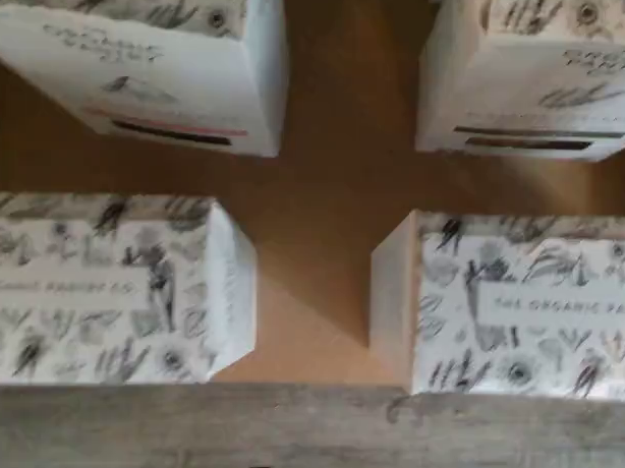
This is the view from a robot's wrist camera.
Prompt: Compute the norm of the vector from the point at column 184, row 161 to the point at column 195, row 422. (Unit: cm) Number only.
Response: 19.3

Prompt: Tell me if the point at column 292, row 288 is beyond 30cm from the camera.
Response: Yep

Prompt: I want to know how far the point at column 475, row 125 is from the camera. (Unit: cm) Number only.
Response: 34.0

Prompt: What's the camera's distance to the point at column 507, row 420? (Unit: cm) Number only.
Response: 45.7

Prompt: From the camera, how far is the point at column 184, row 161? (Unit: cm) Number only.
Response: 40.5

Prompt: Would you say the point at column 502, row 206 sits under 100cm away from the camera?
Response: Yep

